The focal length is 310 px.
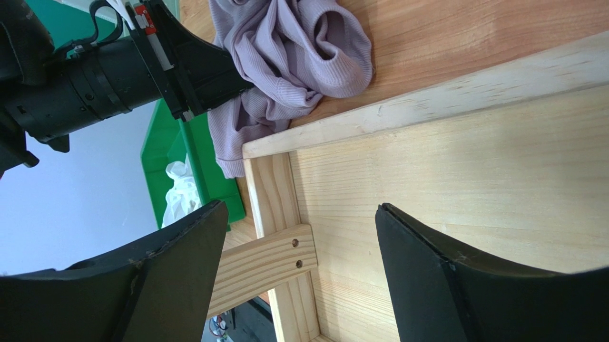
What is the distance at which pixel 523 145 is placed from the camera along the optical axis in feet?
0.515

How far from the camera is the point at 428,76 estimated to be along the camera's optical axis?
0.640 ft

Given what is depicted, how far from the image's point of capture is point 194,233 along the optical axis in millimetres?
109

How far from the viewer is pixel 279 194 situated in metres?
0.316

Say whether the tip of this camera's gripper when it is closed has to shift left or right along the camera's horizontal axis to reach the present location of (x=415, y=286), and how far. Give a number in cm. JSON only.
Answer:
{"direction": "right", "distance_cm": 3.7}

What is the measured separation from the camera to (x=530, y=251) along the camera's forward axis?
16.3 cm

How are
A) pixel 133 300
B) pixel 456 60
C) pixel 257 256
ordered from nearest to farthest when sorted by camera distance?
1. pixel 133 300
2. pixel 456 60
3. pixel 257 256

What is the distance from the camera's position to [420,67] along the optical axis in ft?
0.651

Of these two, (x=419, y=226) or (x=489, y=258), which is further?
(x=419, y=226)

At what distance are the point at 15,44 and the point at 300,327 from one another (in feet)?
1.099

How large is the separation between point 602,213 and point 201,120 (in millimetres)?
429

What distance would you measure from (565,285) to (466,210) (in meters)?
0.157

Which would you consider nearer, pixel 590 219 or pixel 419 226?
pixel 419 226

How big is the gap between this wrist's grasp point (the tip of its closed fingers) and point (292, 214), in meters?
0.177

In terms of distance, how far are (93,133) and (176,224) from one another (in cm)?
79.1

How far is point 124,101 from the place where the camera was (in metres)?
0.255

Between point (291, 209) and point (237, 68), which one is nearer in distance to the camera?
point (237, 68)

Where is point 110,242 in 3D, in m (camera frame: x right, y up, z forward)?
(-0.492, -0.190, 0.788)

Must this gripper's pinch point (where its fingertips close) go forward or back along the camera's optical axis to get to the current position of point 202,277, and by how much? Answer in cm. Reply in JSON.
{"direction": "back", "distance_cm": 3.2}

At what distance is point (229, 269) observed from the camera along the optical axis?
263 mm

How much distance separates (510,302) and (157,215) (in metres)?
0.756

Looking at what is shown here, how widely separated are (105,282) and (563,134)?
0.615 feet

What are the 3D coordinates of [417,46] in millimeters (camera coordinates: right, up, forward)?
(76, 80, 197)

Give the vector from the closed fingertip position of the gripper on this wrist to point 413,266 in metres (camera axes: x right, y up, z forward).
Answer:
(0.037, -0.014, -0.051)

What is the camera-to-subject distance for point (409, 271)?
0.102 metres

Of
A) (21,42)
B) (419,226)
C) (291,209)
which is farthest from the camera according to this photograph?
(291,209)

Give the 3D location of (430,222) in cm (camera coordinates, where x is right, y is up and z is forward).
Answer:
(8.8, -3.6, 20.8)
